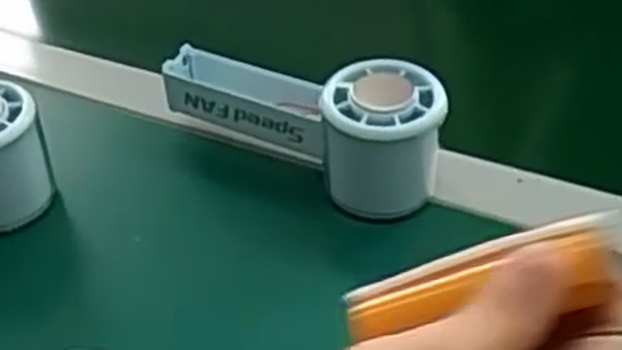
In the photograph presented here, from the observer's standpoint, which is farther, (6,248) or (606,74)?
(606,74)

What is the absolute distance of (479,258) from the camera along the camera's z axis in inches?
10.07

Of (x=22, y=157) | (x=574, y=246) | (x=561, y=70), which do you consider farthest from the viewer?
(x=561, y=70)

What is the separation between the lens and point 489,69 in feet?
4.151

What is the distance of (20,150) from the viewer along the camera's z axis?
1.365 ft

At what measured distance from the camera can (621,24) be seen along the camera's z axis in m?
1.197

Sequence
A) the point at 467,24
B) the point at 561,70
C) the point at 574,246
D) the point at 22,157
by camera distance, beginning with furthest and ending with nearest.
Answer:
the point at 561,70 → the point at 467,24 → the point at 22,157 → the point at 574,246

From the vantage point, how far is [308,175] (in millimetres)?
474

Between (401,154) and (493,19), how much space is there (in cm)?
77.8

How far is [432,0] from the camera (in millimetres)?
1086

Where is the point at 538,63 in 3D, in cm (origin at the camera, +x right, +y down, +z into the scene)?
(30.9, -15.1, 126.1)

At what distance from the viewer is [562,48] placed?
1.234 meters

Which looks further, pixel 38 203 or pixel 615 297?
pixel 38 203

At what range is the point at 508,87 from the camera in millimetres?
1311

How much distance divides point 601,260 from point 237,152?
0.274m

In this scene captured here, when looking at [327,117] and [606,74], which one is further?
[606,74]

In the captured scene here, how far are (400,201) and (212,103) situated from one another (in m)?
0.112

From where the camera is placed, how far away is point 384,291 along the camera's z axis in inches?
10.46

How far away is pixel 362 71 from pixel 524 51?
843mm

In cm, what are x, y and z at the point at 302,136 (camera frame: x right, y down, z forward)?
(-0.5, -2.0, 45.2)

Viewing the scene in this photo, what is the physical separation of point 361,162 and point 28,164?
161 millimetres

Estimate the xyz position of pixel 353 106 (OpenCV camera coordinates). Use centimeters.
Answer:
(1.9, -3.1, 41.7)
